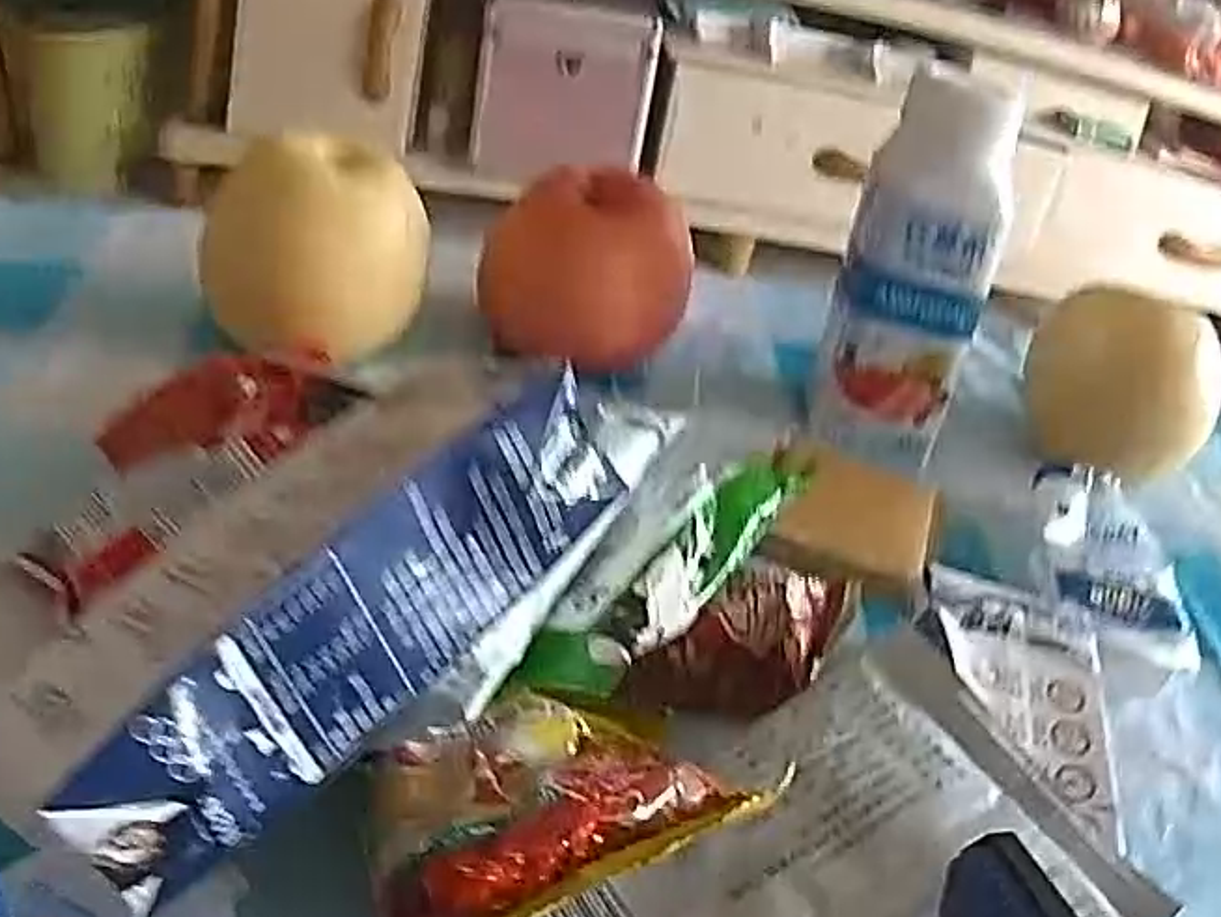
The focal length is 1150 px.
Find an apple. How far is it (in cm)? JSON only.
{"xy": [589, 266], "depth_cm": 37.6}
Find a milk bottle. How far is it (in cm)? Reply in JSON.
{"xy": [930, 290], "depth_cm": 35.3}
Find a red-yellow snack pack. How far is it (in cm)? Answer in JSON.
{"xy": [557, 813], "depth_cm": 19.1}
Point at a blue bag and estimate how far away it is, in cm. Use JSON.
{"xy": [333, 645], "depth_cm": 19.9}
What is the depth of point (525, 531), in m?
0.221
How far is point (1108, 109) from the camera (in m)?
1.339
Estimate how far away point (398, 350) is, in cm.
40.4
